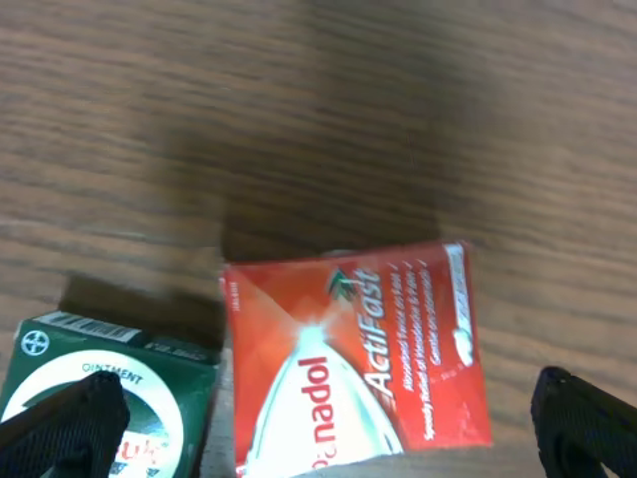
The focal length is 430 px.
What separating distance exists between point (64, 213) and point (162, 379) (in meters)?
0.075

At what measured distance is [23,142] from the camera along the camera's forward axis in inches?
6.33

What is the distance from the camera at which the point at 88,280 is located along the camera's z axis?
161 millimetres

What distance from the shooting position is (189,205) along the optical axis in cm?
16.7

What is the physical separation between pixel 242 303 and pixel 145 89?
0.312 ft

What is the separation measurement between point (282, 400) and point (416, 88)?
13.3cm

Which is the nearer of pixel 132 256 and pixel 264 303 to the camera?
pixel 264 303

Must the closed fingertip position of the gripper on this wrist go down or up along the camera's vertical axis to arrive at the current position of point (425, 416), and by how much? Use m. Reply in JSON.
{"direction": "down", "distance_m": 0.022}

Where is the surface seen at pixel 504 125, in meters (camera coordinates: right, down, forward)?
(0.080, -0.049, 0.184)

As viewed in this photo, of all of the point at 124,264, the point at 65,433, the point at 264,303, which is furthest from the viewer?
the point at 124,264

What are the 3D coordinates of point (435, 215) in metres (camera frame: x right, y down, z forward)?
(0.049, -0.010, 0.179)

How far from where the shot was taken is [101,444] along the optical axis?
0.087m

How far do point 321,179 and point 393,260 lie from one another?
5.1 centimetres

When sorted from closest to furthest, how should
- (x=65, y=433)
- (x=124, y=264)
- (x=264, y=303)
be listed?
(x=65, y=433), (x=264, y=303), (x=124, y=264)

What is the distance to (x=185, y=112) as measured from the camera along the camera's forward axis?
0.169m

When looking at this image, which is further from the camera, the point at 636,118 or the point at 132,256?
the point at 636,118

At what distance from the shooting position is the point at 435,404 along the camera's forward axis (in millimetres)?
137

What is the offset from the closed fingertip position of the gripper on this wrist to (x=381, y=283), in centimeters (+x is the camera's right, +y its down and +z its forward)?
(2.1, -2.0, 4.3)

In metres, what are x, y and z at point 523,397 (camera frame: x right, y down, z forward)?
(0.086, 0.067, 0.180)

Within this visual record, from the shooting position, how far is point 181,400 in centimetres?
13.8

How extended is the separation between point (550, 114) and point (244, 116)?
0.431 feet

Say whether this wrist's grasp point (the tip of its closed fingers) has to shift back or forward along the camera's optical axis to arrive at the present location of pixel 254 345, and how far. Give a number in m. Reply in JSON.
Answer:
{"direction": "forward", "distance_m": 0.038}

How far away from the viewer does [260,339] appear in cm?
13.4

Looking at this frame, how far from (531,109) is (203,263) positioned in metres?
0.153

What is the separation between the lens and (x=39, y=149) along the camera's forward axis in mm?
161

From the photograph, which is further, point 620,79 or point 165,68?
point 620,79

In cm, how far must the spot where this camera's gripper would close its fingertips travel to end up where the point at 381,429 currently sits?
5.1
